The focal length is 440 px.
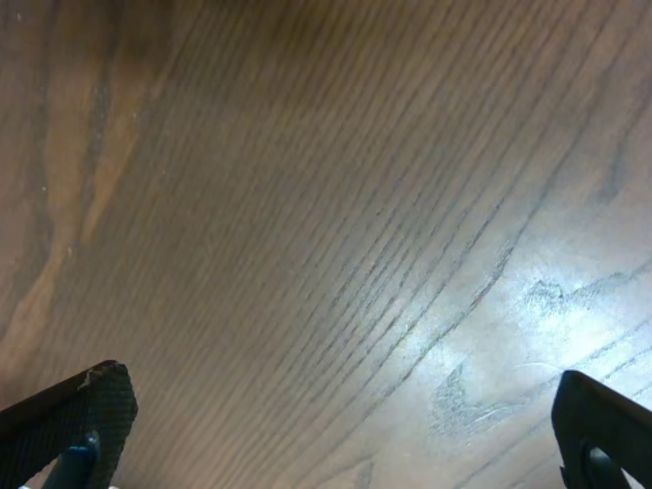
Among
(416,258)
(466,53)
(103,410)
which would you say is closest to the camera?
(103,410)

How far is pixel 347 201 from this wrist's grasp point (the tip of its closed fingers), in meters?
0.108

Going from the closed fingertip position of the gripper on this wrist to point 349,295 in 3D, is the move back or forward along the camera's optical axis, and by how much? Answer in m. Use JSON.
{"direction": "forward", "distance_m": 0.110}

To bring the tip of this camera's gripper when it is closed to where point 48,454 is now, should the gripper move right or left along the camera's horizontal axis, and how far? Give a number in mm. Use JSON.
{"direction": "left", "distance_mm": 47}

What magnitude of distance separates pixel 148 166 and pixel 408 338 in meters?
0.141

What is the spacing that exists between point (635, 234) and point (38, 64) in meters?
0.258

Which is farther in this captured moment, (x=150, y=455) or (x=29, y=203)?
(x=150, y=455)

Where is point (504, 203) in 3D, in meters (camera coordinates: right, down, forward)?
(0.075, -0.017, 0.183)

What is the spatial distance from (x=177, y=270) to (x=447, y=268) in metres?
0.125

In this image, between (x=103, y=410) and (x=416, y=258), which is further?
(x=416, y=258)

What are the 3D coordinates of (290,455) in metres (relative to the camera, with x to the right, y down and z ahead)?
(-0.020, 0.116, 0.242)

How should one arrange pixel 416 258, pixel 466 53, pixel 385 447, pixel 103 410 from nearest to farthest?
pixel 103 410 → pixel 466 53 → pixel 416 258 → pixel 385 447

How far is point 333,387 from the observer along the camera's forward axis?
0.733 ft

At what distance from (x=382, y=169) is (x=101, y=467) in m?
0.139

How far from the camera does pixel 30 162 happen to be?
19.7 centimetres

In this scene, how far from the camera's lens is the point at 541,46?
0.529ft

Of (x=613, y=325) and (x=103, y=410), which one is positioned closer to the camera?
(x=103, y=410)

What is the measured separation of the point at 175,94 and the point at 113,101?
27 millimetres

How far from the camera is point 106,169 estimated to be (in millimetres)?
195

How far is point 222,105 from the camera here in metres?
0.180

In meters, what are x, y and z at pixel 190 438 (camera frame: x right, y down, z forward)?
(-0.074, 0.107, 0.244)

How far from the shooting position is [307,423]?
0.233 meters

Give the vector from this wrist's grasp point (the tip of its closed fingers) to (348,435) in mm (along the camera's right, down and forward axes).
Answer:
(10, 67, 138)

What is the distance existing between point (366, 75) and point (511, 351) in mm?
142

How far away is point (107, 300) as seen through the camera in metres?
0.218

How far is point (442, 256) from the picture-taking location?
0.194 metres

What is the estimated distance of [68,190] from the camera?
0.656ft
